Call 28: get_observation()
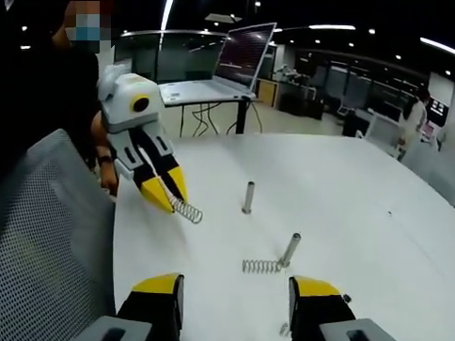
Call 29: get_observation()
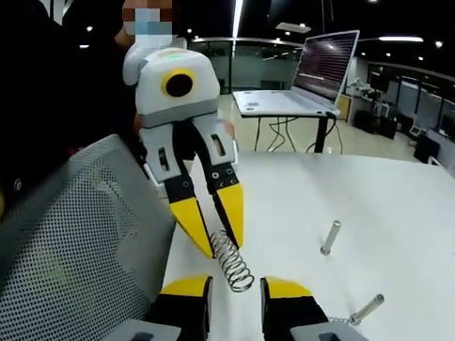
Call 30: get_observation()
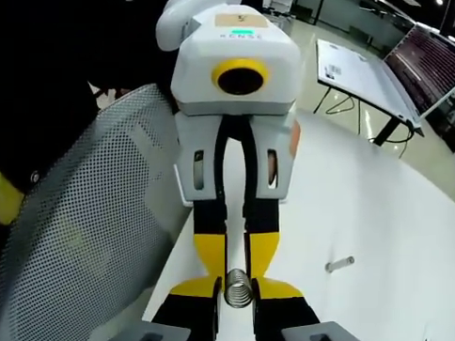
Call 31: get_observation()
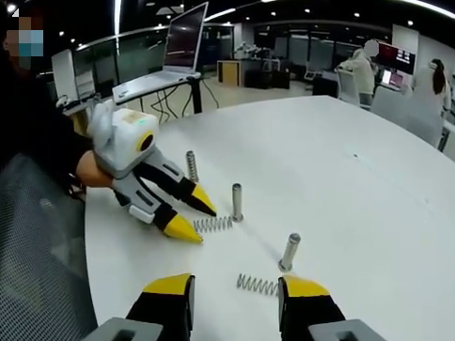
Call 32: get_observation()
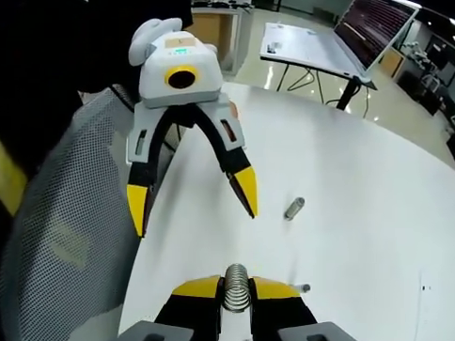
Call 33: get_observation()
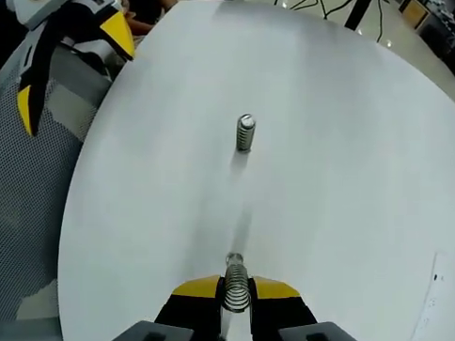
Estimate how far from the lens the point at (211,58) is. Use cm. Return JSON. {"estimate_cm": 25.9}
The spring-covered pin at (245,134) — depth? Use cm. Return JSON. {"estimate_cm": 17.3}
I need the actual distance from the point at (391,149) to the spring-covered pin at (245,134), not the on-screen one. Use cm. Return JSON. {"estimate_cm": 22.4}
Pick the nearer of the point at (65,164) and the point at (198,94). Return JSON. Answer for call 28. {"estimate": "point at (65,164)"}
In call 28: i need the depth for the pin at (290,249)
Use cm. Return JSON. {"estimate_cm": 23.1}
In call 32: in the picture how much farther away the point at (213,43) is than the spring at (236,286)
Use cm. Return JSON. {"estimate_cm": 167.0}
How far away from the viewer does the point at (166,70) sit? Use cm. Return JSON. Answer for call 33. {"estimate_cm": 25.5}
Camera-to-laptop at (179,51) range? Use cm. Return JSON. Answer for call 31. {"estimate_cm": 60.8}
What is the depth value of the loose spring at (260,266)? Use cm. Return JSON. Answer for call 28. {"estimate_cm": 24.6}
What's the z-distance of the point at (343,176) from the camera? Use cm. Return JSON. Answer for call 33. {"estimate_cm": 20.4}
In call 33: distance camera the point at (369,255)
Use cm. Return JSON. {"estimate_cm": 17.6}
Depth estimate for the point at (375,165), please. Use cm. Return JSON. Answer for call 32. {"estimate_cm": 39.1}
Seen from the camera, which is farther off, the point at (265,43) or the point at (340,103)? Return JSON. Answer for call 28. {"estimate": "point at (340,103)"}
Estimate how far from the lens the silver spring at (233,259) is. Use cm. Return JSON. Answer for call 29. {"estimate_cm": 12.8}
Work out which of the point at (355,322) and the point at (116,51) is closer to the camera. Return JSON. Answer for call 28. {"estimate": "point at (355,322)"}
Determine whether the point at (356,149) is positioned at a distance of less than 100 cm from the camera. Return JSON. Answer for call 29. {"estimate": false}
